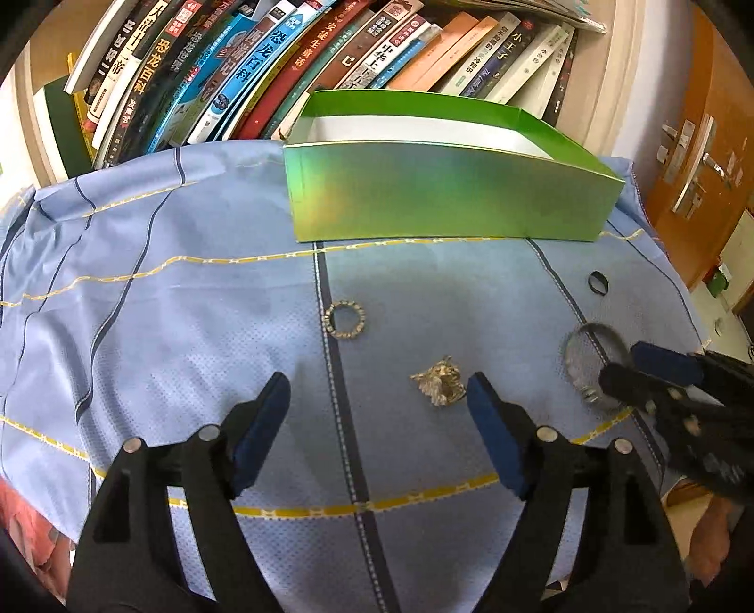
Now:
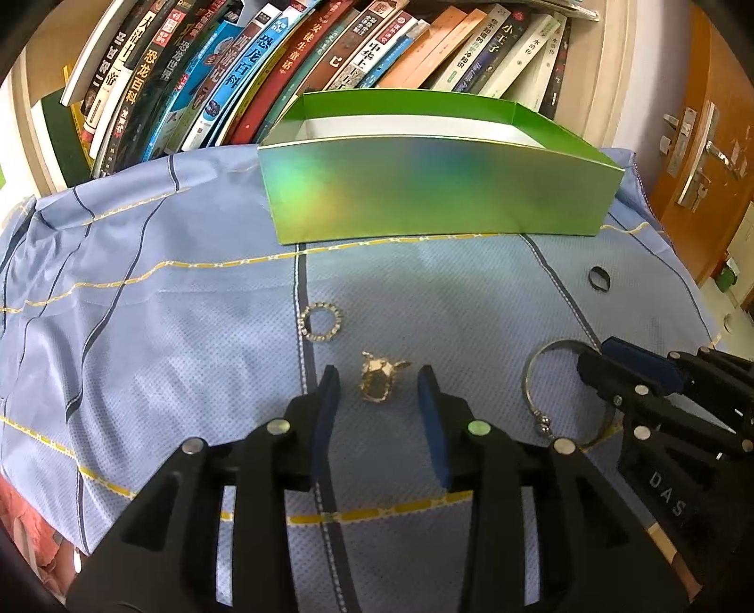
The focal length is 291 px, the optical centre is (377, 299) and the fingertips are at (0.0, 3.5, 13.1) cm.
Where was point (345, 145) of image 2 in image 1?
[366, 148]
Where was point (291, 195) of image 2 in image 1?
[312, 194]
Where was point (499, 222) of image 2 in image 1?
[506, 227]
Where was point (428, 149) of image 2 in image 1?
[443, 156]
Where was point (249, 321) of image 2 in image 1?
[272, 318]
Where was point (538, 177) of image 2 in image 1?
[543, 185]
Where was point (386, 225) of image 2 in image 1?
[400, 226]
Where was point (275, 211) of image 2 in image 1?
[295, 209]
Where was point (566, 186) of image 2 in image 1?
[569, 194]
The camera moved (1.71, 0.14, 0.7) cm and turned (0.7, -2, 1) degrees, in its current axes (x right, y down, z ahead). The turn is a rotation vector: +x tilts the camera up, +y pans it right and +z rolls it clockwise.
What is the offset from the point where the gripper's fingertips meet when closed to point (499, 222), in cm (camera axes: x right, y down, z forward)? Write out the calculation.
In image 1: (506, 227)
Lens distortion: too large to triangulate
Estimated depth ≈ 19.3 cm
Right of the camera ≈ 8.9 cm
Down from the camera ≈ -5.6 cm
Offset = (right, down, depth) - fingertips = (8.9, -5.6, 19.3) - (0.0, 3.5, 13.1) = (8.9, -9.1, 6.2) cm
Between the fingers? no
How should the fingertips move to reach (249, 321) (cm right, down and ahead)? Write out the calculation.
In image 1: (272, 318)
Lens distortion: too large to triangulate
Estimated depth ≈ 14.9 cm
Right of the camera ≈ -7.0 cm
Down from the camera ≈ 1.2 cm
Offset = (right, down, depth) - fingertips = (-7.0, 1.2, 14.9) - (0.0, 3.5, 13.1) = (-7.0, -2.3, 1.8) cm
Between the fingers? no
